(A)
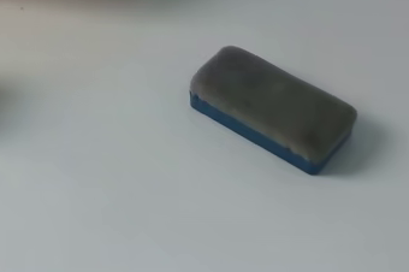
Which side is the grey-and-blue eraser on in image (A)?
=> right
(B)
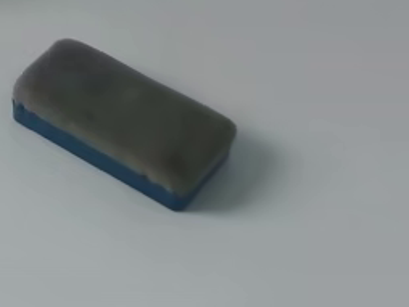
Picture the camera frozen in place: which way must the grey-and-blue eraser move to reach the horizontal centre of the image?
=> right
